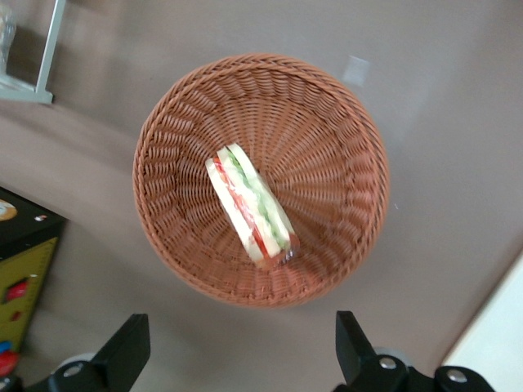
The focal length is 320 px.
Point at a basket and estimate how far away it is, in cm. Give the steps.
Pixel: (343, 147)
Endpoints: (132, 180), (388, 180)
Apparent size = 388 - 132 = 256 px
Actual size ~ 29.1 cm
Distance from the camera = focal length * actual size / apparent size = 320 * 29.1 / 256 = 36.4 cm
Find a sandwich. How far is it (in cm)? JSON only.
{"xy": [249, 204], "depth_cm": 33.3}
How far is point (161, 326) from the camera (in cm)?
47.2
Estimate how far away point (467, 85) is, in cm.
37.4
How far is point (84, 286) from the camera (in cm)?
46.6
